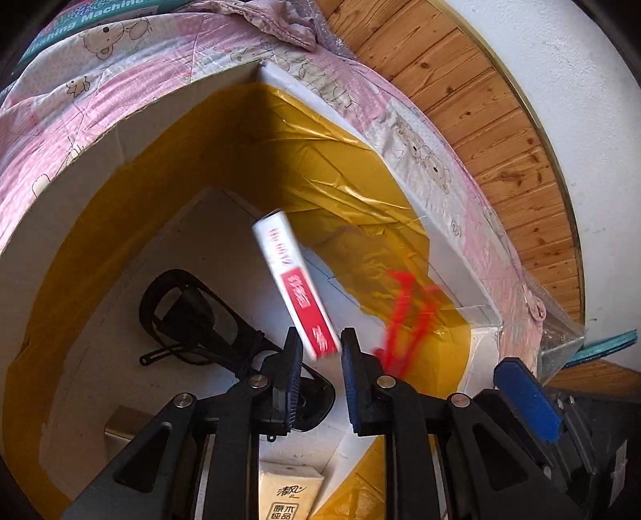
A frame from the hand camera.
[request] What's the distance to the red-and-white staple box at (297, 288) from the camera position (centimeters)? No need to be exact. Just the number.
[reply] 10
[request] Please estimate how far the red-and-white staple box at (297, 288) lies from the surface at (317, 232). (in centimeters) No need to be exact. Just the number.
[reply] 8
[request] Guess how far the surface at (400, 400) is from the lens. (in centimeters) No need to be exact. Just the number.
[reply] 7
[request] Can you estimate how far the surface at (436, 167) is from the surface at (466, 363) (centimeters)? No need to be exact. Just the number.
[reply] 37
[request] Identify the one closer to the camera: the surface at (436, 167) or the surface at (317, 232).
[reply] surface at (317, 232)
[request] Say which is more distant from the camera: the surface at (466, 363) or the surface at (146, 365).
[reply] surface at (466, 363)
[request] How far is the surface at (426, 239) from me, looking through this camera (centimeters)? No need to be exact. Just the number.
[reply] 12
